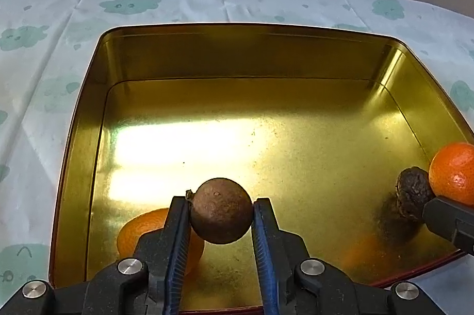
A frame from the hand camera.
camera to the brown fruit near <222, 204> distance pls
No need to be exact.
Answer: Around 105 mm
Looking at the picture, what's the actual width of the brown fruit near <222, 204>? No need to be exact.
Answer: Around 21 mm
